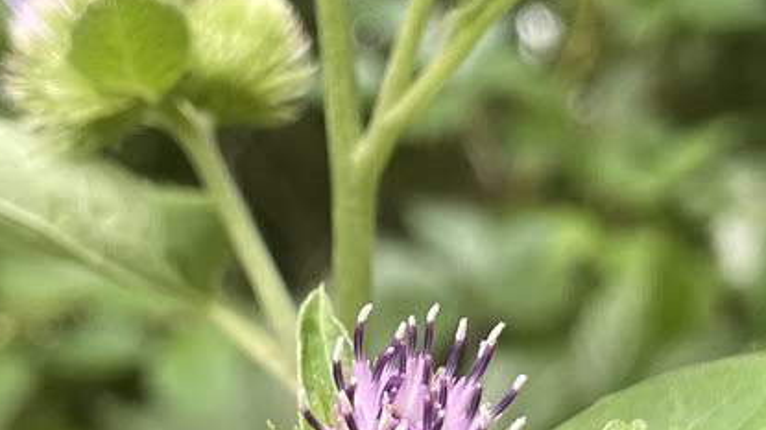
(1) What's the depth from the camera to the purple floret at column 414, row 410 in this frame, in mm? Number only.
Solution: 192
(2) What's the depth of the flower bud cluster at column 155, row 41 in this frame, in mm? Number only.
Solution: 238
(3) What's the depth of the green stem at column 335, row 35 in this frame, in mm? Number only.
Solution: 222
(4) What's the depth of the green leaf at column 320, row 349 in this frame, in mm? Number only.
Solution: 206
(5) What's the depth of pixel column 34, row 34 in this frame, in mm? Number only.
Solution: 262
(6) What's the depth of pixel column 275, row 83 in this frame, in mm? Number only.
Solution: 261
